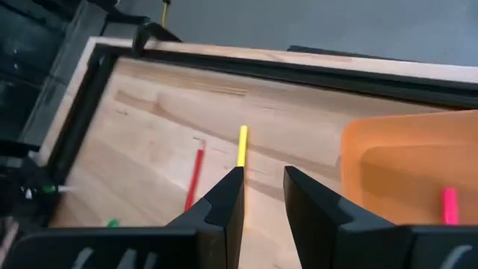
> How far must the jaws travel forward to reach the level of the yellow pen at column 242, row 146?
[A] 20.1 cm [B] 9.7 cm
A
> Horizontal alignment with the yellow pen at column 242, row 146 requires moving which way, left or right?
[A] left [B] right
A
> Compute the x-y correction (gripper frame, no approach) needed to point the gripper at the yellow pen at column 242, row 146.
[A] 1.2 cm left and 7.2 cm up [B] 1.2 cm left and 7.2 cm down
B
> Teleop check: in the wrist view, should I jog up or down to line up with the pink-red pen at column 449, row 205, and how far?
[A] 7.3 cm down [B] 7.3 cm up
A
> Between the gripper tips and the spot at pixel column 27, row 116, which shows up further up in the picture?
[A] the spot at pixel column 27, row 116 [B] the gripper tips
A
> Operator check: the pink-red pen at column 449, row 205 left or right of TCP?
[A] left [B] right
B
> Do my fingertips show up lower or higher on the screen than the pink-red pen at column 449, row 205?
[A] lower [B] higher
B
